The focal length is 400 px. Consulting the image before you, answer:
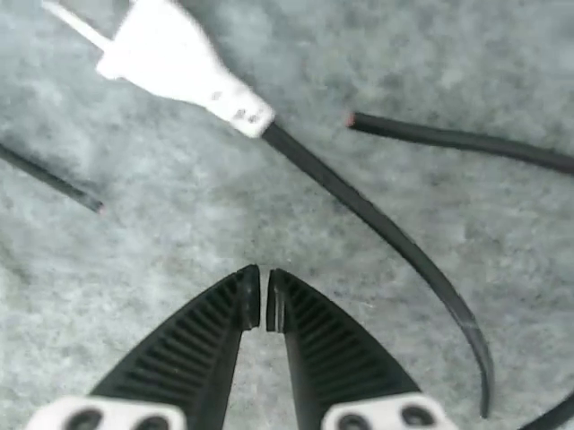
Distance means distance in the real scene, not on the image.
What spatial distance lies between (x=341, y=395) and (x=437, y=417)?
18mm

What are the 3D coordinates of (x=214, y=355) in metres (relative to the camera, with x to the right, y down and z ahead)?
(-0.018, 0.031, 0.090)

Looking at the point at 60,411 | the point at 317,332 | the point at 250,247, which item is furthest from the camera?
the point at 250,247

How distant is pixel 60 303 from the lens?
130 millimetres

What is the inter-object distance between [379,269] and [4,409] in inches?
5.71

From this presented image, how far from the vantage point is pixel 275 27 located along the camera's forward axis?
0.100 m

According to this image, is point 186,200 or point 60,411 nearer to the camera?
point 60,411

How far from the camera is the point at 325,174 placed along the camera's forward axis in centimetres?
11.1

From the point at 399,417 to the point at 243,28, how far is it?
92 mm

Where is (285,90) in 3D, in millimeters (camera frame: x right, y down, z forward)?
(-3, -33, 105)

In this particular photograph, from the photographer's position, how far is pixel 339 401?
80 millimetres

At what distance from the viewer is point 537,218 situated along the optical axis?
0.116m

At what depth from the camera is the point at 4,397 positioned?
14.4 centimetres

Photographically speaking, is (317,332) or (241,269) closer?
(317,332)

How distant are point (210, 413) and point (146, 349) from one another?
0.020m

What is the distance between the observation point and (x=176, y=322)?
9.8 centimetres

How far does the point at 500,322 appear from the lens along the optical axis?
0.423 feet

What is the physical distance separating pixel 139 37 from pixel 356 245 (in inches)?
3.07

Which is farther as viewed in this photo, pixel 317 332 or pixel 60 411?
pixel 317 332

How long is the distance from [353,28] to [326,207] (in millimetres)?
47

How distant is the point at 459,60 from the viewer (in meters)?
0.101

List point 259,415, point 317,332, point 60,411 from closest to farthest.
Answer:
point 60,411
point 317,332
point 259,415

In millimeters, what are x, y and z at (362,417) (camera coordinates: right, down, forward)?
(12, 36, 73)
